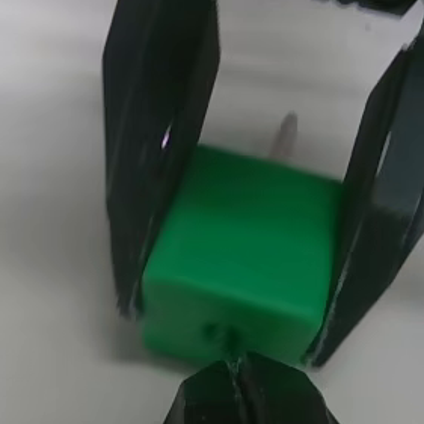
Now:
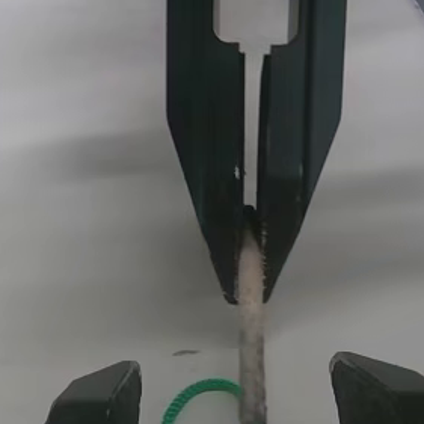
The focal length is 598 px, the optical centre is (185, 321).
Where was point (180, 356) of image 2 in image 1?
hidden
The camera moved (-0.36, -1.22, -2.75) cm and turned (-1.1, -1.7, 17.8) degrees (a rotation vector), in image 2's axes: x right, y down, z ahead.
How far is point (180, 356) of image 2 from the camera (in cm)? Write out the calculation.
In image 1: hidden, so can't triangulate
Depth ≈ 14.5 cm
